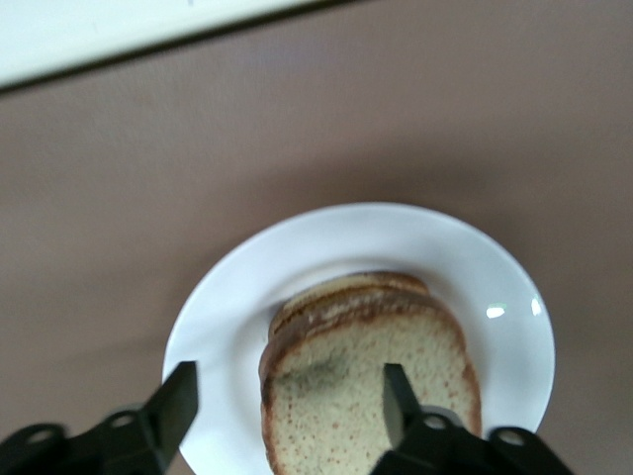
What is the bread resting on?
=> A white plate
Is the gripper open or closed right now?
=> Open
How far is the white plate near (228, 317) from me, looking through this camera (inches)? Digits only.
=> 8.2
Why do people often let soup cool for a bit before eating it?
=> They wait so that it doesn't burn their mouth.
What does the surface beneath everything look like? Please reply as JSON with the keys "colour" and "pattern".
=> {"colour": "brown", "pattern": "plain"}
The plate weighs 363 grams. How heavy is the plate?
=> 363 grams
